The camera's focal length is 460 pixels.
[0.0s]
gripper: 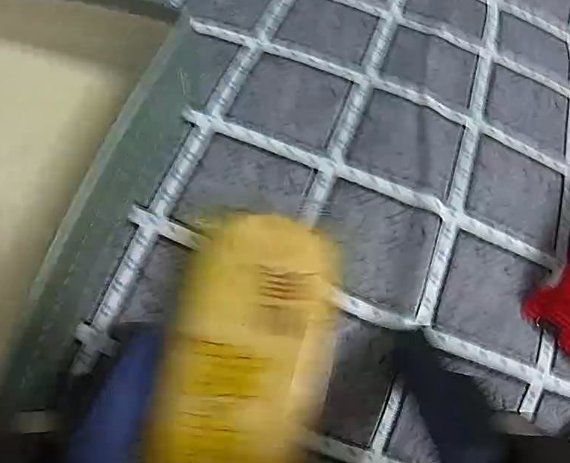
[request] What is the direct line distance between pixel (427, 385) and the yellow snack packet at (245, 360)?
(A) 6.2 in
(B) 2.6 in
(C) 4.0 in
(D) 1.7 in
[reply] D
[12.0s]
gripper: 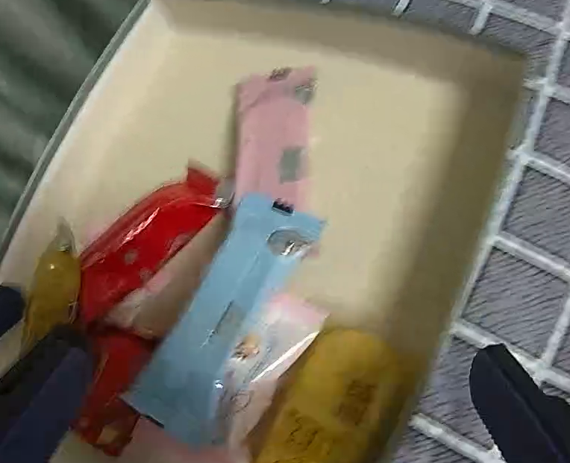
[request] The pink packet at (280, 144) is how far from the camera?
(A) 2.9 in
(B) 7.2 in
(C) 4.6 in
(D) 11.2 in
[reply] B
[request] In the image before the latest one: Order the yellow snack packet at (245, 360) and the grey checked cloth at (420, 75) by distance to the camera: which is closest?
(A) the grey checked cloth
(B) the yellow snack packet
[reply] B
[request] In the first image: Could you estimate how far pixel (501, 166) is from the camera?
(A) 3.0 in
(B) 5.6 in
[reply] B
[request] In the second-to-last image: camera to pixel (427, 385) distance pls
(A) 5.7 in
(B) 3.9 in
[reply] B
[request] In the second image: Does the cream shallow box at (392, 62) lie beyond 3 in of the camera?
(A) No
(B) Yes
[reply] B
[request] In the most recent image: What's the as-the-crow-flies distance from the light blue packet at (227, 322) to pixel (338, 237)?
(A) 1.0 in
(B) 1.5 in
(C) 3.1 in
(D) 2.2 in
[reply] D
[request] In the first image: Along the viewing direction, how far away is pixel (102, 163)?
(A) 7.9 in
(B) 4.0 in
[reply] B
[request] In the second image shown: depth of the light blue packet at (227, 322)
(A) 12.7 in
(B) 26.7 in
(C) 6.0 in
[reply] C
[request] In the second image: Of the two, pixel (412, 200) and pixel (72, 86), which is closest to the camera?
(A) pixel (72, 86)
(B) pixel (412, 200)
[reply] B
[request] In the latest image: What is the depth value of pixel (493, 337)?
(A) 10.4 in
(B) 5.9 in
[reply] B
